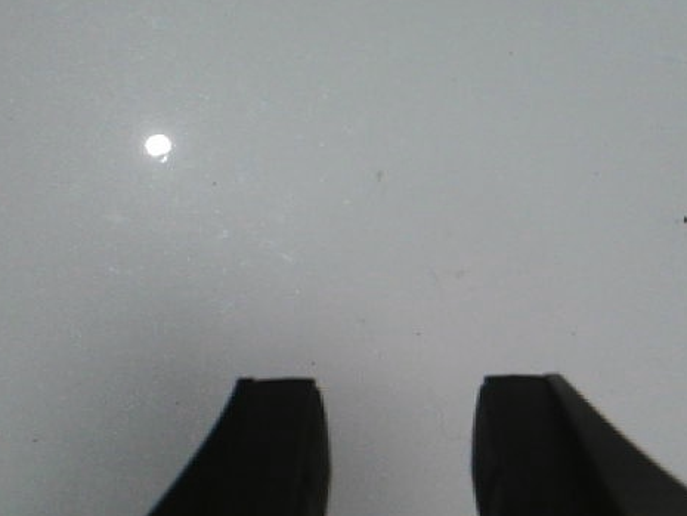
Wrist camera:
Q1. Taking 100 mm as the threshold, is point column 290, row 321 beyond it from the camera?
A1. yes

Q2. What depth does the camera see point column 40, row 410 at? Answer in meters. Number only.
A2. 0.302

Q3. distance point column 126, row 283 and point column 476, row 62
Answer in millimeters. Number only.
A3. 207

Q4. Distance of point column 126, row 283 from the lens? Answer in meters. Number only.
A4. 0.324

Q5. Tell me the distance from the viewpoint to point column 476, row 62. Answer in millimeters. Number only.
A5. 379

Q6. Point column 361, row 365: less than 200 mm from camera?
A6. no

